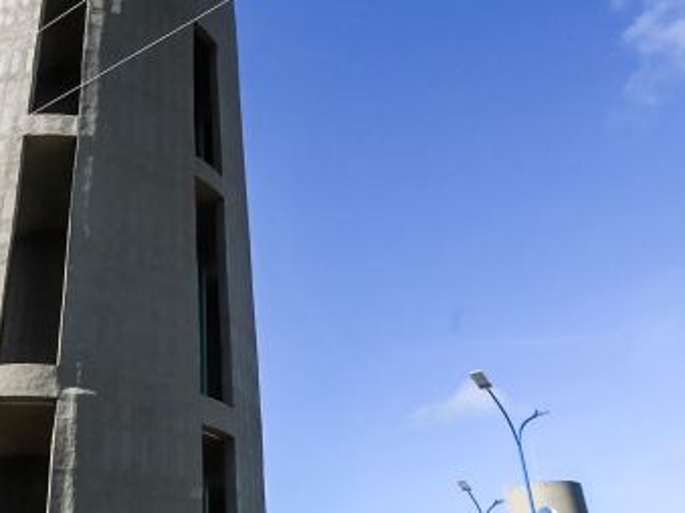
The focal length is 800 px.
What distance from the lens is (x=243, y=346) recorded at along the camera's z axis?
21.8m

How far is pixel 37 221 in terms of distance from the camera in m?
22.0

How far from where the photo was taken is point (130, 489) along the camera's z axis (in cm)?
1572

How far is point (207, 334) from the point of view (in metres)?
22.5

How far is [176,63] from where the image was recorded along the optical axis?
72.6ft

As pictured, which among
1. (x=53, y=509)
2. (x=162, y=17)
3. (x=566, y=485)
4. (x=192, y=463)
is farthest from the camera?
(x=566, y=485)

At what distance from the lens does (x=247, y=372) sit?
21.6 m

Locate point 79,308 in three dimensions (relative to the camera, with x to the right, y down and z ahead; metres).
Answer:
(-5.77, 1.12, 16.71)

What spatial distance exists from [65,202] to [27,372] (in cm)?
716

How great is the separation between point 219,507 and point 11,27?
14281mm

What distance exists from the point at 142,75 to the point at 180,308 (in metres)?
6.66

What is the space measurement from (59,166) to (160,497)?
9028 millimetres

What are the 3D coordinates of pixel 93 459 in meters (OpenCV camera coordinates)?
(-5.04, 4.12, 15.45)

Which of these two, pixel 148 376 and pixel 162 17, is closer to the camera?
pixel 148 376

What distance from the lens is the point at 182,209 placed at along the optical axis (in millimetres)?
19886

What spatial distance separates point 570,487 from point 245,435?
3826cm

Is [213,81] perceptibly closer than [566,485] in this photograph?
Yes

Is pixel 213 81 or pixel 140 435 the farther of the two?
pixel 213 81

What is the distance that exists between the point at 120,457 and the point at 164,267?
480cm

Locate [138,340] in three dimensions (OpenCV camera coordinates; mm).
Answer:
(-4572, 1865, 17223)

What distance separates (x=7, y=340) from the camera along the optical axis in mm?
20105

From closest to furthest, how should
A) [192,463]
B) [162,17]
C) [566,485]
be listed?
[192,463] → [162,17] → [566,485]

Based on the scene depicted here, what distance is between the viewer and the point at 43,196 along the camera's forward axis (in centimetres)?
2099
